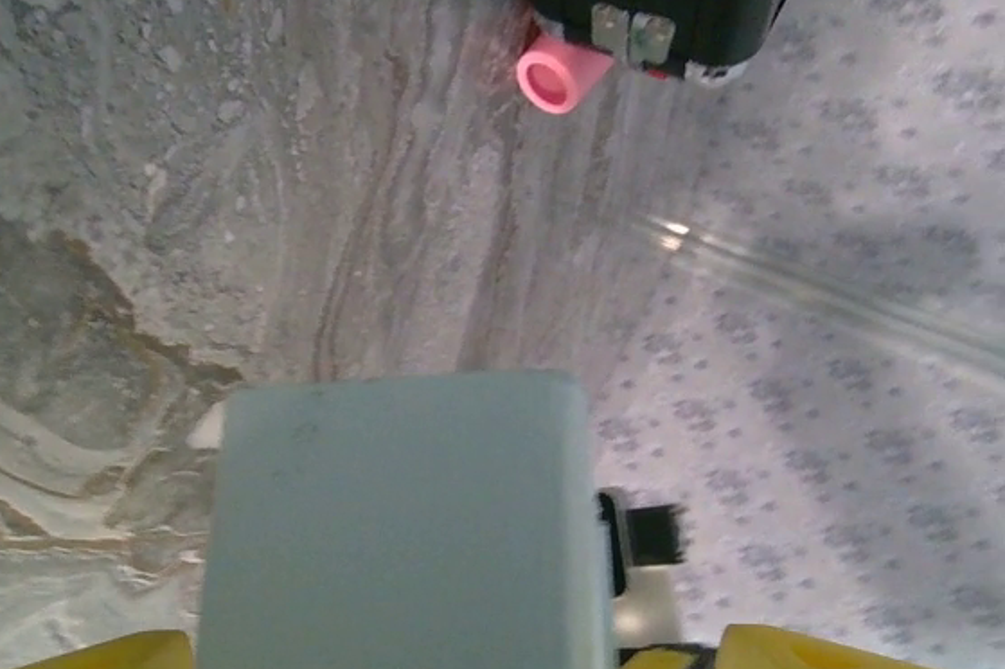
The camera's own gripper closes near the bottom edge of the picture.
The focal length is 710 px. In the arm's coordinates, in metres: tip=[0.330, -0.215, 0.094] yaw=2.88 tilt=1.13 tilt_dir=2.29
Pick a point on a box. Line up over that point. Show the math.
Box: at (400, 583)
Spot straight below the gripper: (35, 420)
Offset right in the picture ≈ 0.003 m
Offset up in the picture ≈ 0.012 m (measured parallel to the ground, though from here the point appears below the landing spot)
Picture right, in the arm's axes = (cos(yaw), sin(yaw)) = (cos(2.88), sin(2.88)) = (-0.966, 0.259)
Picture up, in the arm's axes = (-sin(yaw), cos(yaw)) = (-0.259, -0.966)
Move = offset right × picture right + offset up × picture up = 0.003 × (-0.966, 0.259) + 0.012 × (-0.259, -0.966) = (-0.006, -0.011) m
Goal = tip + move = (0.330, -0.215) + (-0.006, -0.011) = (0.324, -0.226) m
Length of the move = √((-0.006)² + (-0.011)²) = 0.013 m
Lined up to begin with (within 0.02 m)? 0.013 < 0.02, so yes
